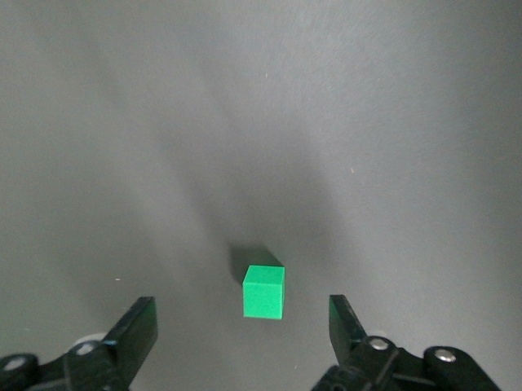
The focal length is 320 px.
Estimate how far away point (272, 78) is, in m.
0.267
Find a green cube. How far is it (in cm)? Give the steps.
Position in the image: (263, 283)
Endpoints: (263, 265), (263, 318)
Span in pixels = 318 − 265 = 53 px
Physical span ≈ 4.7 cm
Distance from the camera = focal length × physical span / span in pixels = 320 × 4.7 / 53 = 28.4 cm
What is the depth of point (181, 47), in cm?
27.0
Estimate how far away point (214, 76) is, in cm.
27.3
